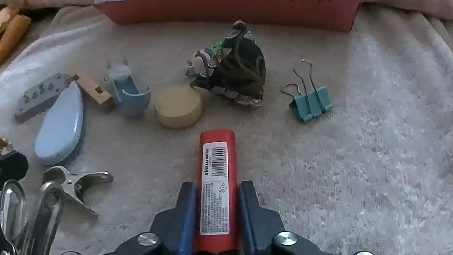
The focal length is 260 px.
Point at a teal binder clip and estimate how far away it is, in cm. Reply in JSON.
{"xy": [311, 101], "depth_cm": 15.4}
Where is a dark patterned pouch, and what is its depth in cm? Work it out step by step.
Position in the image: (235, 72)
Edge pixels: (220, 95), (247, 26)
Size in pixels = sqrt((247 - 220)^2 + (95 - 26)^2) = 74 px
Physical size ≈ 4.6 cm
Distance from the camera = focal length * physical size / size in pixels = 260 * 4.6 / 74 = 16.2 cm
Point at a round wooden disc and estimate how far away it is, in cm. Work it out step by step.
Position in the image: (178, 105)
Edge pixels: (153, 105), (203, 105)
Size in pixels = 203 - 153 = 50 px
Physical size ≈ 3.3 cm
Distance from the camera = focal length * physical size / size in pixels = 260 * 3.3 / 50 = 17.2 cm
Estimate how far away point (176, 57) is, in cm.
21.9
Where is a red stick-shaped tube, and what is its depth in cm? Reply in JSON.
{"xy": [217, 190], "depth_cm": 11.7}
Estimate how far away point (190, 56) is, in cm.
21.7
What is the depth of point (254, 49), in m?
0.15
